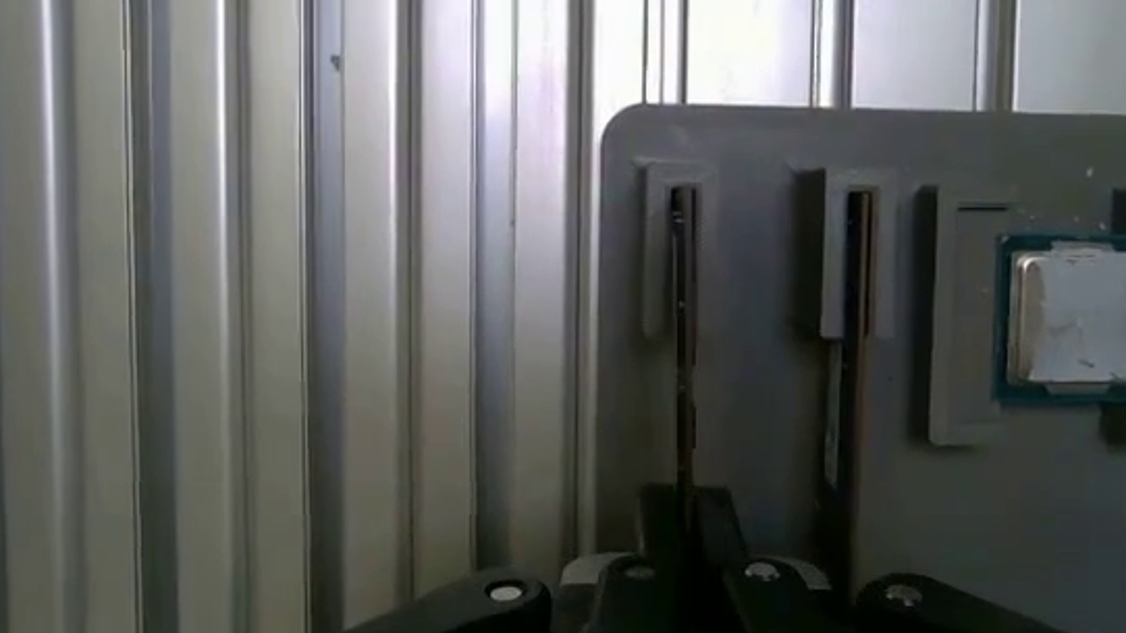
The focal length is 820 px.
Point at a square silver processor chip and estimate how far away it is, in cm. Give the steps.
Pixel: (1083, 295)
Endpoints: (1078, 389), (1083, 244)
Span in pixels = sqrt((1083 - 1078)^2 + (389 - 244)^2) = 145 px
Actual span: about 3.2 cm
Depth = focal length * actual span / span in pixels = 820 * 3.2 / 145 = 18.1 cm
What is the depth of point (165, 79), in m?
0.19
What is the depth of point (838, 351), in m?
0.18
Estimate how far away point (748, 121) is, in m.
0.18
